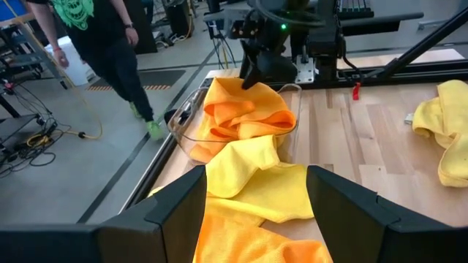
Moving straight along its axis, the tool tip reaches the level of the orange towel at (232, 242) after 18.2 centimeters.
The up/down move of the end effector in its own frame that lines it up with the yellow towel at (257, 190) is 18.9 centimeters down.
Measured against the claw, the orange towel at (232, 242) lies left.
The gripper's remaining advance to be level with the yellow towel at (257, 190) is 27.4 centimeters.
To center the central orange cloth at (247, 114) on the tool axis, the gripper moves 1.0 centimeters right and 6.4 centimeters down.
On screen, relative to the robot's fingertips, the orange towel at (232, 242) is lower.
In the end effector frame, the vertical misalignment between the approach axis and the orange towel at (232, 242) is 22.0 centimeters down.
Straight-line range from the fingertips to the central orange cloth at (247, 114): 34.6 centimeters.
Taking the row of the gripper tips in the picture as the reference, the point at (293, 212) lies below it.
